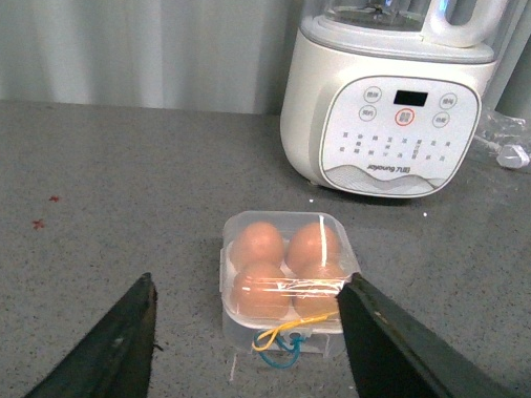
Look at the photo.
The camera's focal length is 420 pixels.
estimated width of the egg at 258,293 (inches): 1.4
